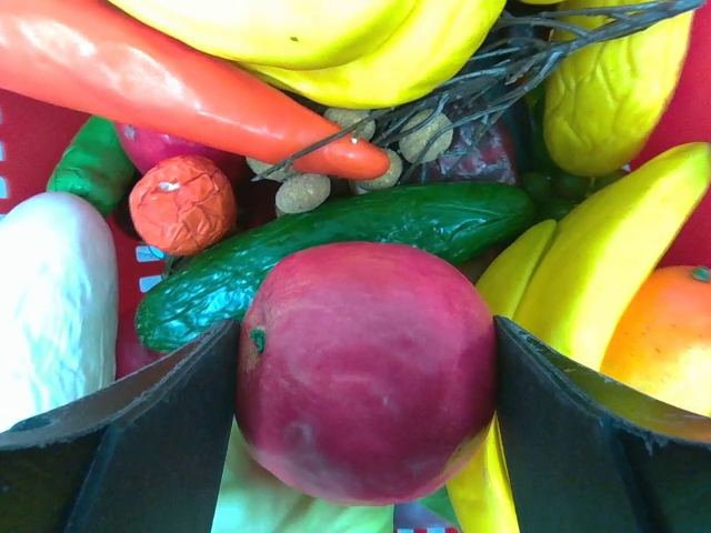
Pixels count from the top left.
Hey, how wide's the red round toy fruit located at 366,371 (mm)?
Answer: about 66 mm
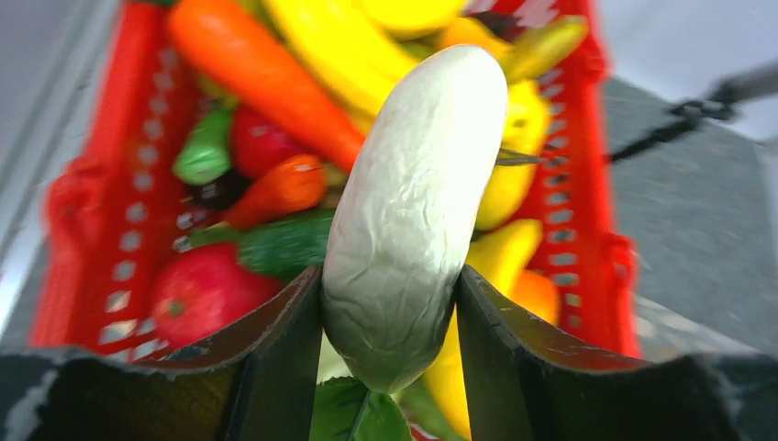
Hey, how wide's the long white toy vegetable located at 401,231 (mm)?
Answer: about 44 mm
